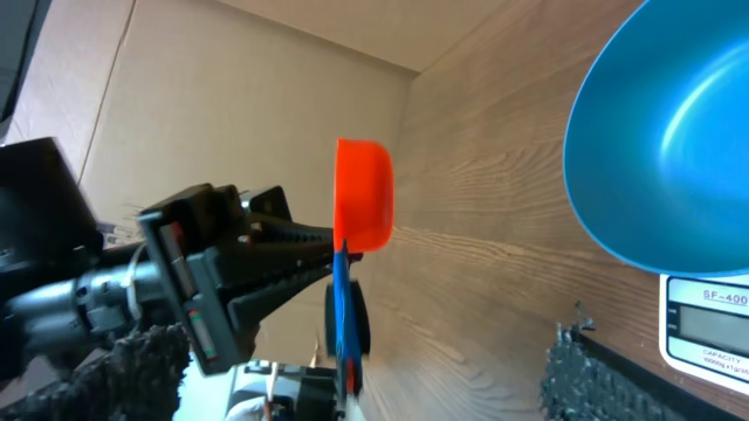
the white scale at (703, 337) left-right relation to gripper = right
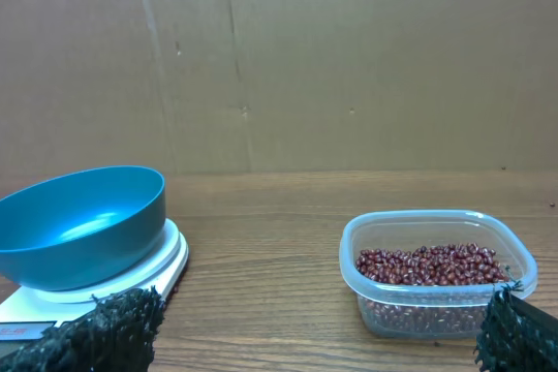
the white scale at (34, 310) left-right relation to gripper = left
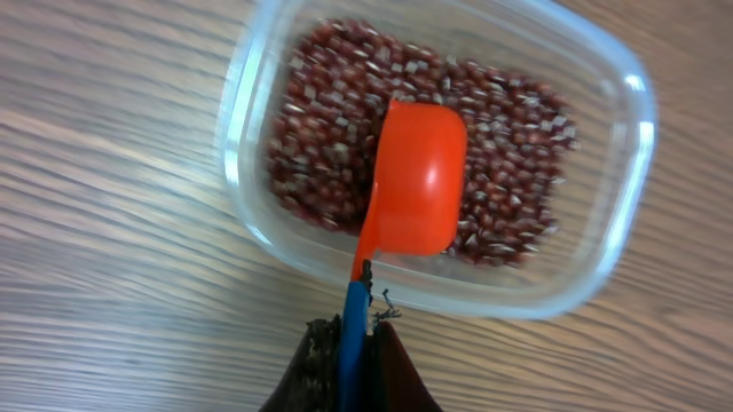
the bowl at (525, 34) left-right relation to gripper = right
